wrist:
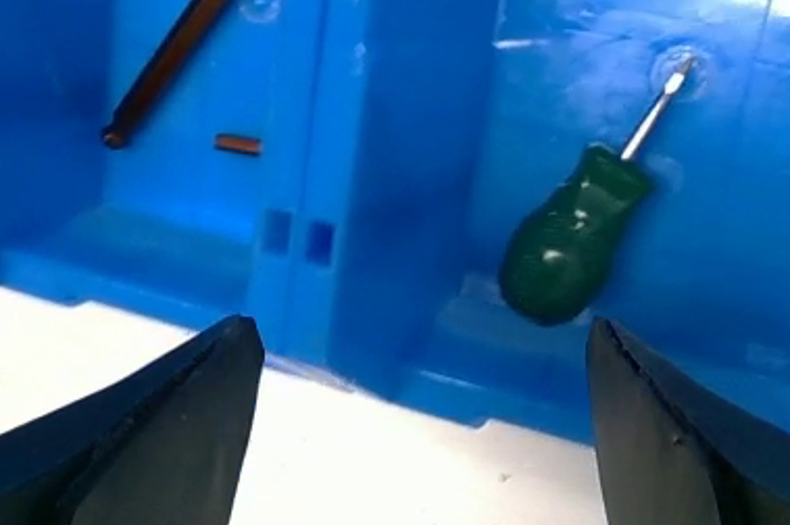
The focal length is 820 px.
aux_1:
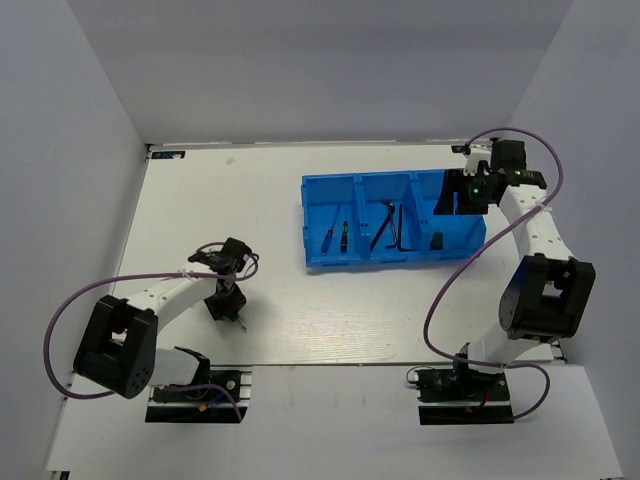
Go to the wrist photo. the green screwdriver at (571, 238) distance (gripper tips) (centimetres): 11.5
